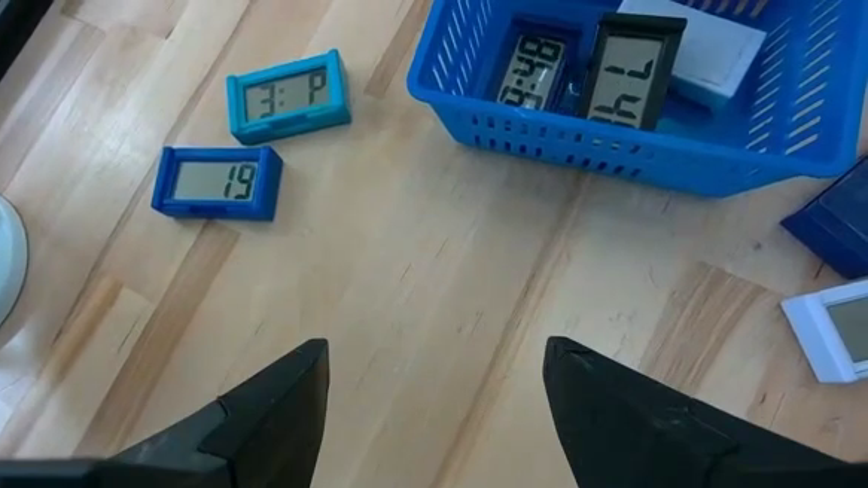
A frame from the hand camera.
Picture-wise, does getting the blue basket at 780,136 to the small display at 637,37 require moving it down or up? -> up
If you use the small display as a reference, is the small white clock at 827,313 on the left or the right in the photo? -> right
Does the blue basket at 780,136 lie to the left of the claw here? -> nope
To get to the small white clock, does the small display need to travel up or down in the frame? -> down
